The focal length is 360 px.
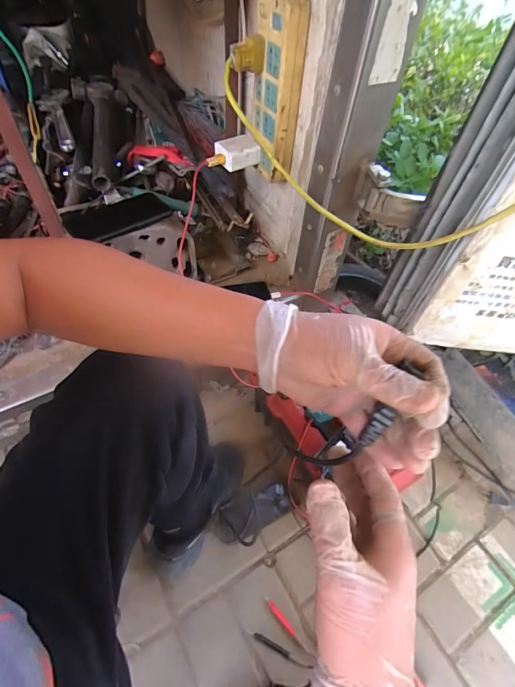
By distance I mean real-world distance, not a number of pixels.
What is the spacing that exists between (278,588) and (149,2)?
49.53 inches

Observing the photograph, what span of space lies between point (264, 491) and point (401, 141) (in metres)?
0.816

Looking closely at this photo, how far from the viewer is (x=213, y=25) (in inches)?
25.17

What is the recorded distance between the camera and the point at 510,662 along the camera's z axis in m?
0.626

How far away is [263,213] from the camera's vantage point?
0.735 m

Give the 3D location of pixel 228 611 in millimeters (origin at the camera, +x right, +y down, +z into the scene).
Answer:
(-52, 481, 648)

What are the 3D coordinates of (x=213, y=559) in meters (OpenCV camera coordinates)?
(-0.085, 0.414, 0.693)

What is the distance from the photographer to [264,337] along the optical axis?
0.824ft

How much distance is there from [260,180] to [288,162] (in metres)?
0.109

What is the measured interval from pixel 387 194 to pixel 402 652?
51.8cm

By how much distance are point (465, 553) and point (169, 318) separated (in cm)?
80.4

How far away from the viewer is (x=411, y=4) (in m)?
0.393

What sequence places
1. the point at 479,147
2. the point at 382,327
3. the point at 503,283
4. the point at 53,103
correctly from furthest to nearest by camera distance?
the point at 53,103
the point at 503,283
the point at 479,147
the point at 382,327

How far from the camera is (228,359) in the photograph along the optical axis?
282 mm

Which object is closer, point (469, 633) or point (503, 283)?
point (503, 283)

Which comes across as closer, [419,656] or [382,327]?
[382,327]

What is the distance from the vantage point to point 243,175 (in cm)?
72.8

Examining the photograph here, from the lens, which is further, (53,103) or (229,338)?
(53,103)

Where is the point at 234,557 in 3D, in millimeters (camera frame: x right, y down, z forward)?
(-45, 413, 698)

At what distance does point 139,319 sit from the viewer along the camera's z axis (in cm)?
28.5

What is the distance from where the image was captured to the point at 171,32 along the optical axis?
0.828 m

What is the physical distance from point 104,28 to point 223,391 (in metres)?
0.961

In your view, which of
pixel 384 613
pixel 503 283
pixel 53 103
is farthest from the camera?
pixel 53 103
